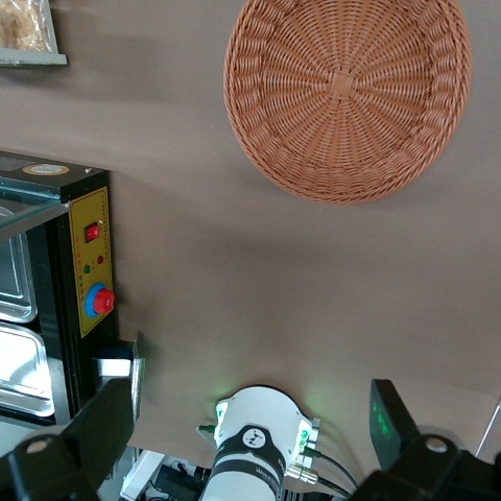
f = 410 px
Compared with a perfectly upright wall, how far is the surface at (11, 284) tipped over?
86°
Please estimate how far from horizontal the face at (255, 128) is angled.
55°
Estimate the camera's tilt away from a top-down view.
27°
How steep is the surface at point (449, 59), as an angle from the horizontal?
61°
